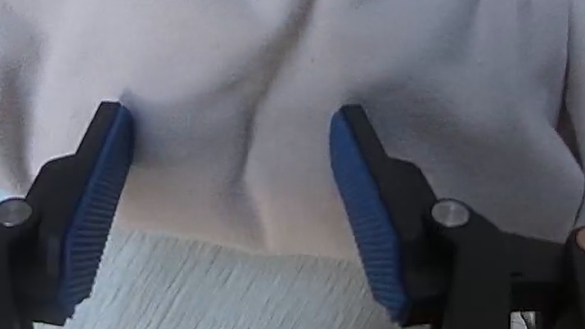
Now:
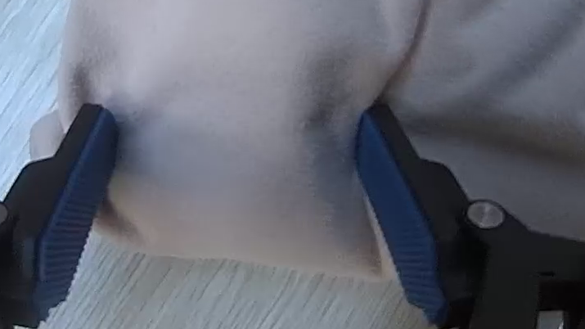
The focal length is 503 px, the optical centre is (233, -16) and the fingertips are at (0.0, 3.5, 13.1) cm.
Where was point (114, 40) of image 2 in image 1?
[33, 32]
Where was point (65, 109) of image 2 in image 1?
out of view
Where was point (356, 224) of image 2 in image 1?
[246, 202]
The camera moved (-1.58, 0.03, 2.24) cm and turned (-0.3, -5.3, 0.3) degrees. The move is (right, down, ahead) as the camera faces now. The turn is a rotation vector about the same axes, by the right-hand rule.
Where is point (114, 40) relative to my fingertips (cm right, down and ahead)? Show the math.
Same point in image 1: (33, 32)
Lens distortion: too large to triangulate
Estimated depth ≈ 12.3 cm
Right of the camera = (x - centre x) × depth / focal length = (114 - 233) × 12.3 / 503 = -2.9 cm
Down from the camera = (y - centre y) × depth / focal length = (40 - (-16)) × 12.3 / 503 = 1.4 cm
From the fingertips = (right, down, depth) - fingertips = (-2.9, 1.4, 12.3) - (0.0, 3.5, 13.1) = (-2.9, -2.1, -0.8) cm
Would the fingertips close on that exact spot? no
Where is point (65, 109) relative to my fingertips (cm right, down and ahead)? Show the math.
Same point in image 1: out of view, so can't triangulate
Estimated depth ≈ 12.1 cm
Right of the camera ≈ -4.3 cm
Down from the camera ≈ 3.2 cm
From the fingertips = (right, down, depth) - fingertips = (-4.3, 3.2, 12.1) - (0.0, 3.5, 13.1) = (-4.3, -0.3, -1.0) cm
Would the fingertips close on that exact spot? maybe
